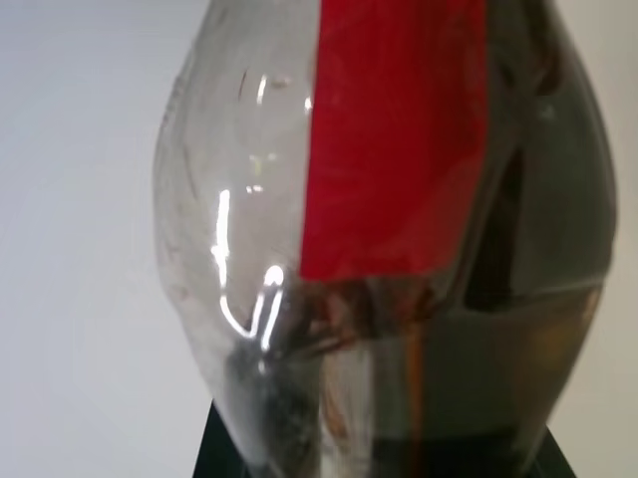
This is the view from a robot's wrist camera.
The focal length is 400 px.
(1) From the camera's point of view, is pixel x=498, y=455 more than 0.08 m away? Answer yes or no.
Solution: no
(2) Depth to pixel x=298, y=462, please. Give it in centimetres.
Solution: 5.6
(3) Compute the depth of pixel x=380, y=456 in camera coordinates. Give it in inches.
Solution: 2.2
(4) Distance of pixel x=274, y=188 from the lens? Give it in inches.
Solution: 9.2
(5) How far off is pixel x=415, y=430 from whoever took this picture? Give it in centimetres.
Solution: 6.4
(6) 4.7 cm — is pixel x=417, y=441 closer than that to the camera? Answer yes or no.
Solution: no
